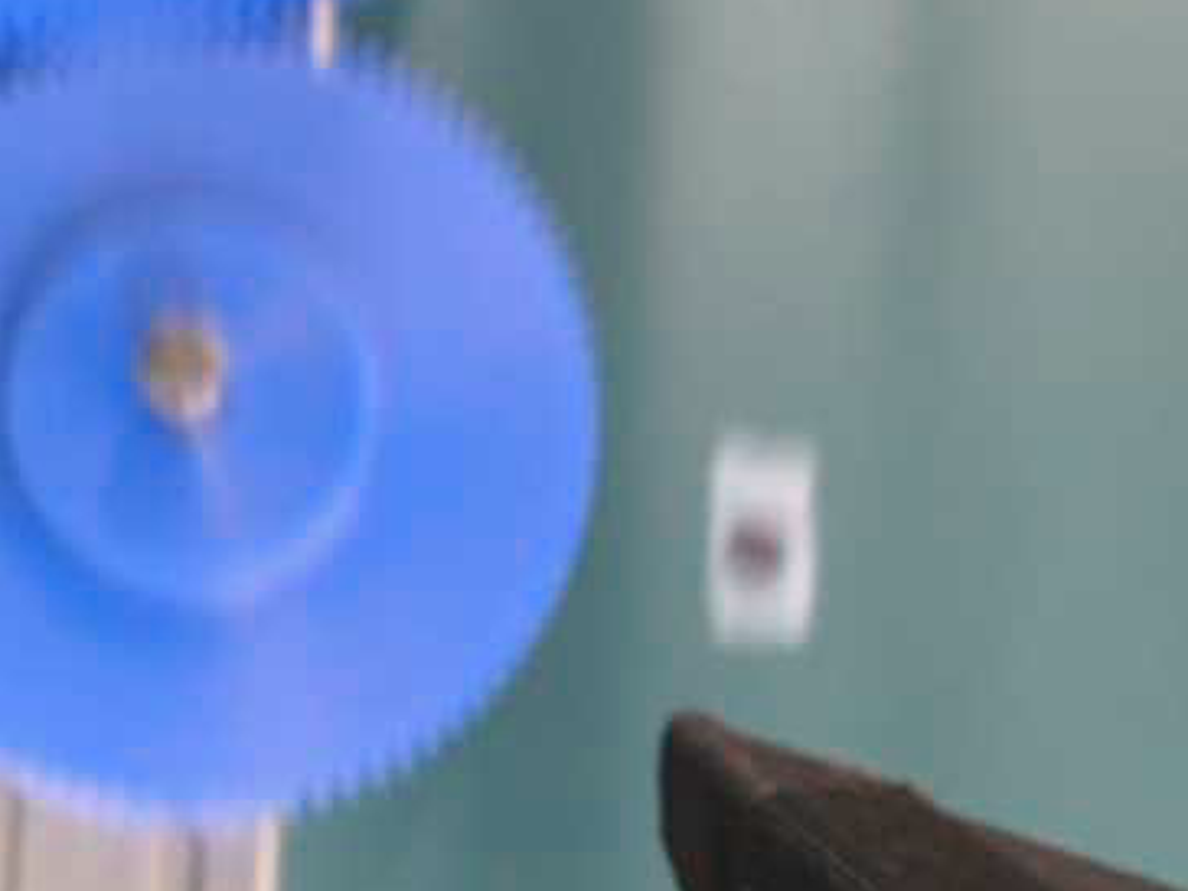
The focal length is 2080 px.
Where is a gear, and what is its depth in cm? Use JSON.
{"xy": [197, 409], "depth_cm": 28.6}
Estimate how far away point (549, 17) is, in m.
0.38
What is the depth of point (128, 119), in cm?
31.9
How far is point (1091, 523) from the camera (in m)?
0.37
